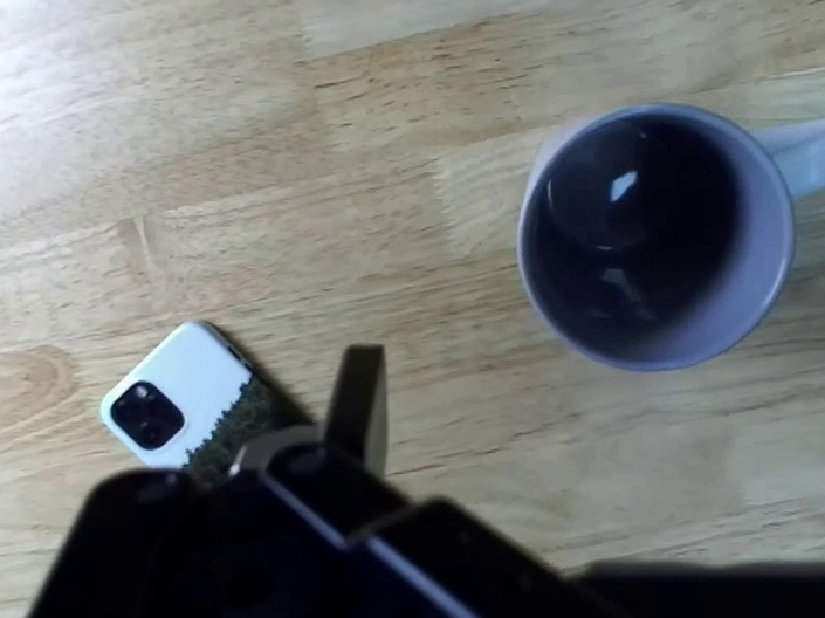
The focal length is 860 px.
How much jaw opening does the phone at [177, 393] require?
Around 47 mm.
